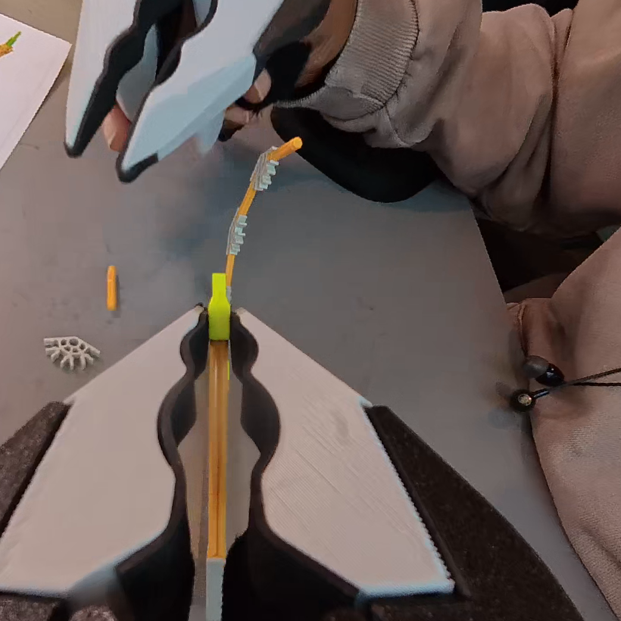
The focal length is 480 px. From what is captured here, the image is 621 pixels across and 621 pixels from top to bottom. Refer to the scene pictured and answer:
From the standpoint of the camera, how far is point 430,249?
36.1 cm

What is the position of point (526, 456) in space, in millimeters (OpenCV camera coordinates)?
(110, 79, 269)

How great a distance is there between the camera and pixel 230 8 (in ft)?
0.619

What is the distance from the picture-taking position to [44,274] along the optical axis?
205mm

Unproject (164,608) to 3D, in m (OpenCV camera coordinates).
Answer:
(-0.049, 0.099, 0.143)

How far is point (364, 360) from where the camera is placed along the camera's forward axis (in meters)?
0.262

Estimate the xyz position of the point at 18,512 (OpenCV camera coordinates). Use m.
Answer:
(-0.045, 0.031, 0.064)

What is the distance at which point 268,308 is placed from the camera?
0.256 meters

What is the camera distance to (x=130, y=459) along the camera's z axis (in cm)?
7.7

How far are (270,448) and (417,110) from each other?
303 mm

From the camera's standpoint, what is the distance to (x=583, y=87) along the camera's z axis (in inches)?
14.88

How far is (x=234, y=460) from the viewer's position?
7.47 inches

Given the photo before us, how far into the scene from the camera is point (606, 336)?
0.275 meters

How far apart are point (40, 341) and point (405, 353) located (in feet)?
0.623
